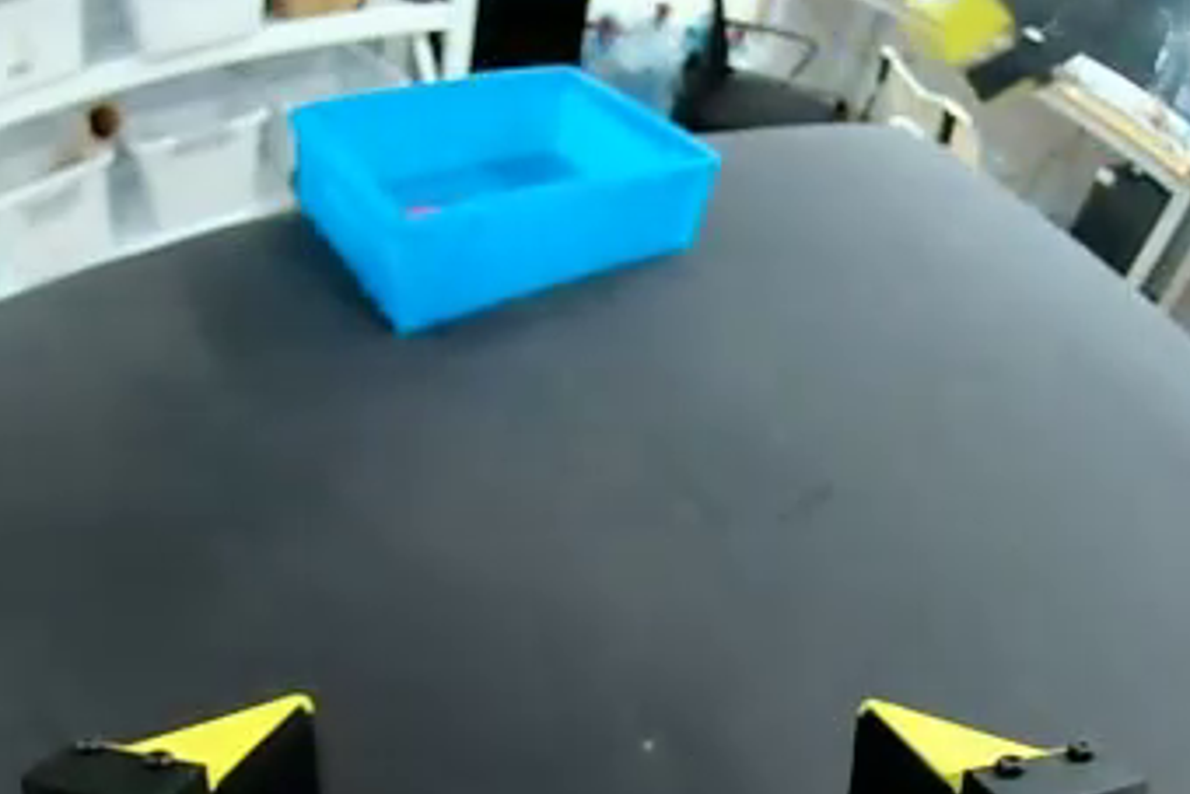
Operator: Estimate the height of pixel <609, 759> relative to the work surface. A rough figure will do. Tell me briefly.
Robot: Its height is 0 millimetres.
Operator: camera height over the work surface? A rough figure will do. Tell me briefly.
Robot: It's 255 millimetres up.
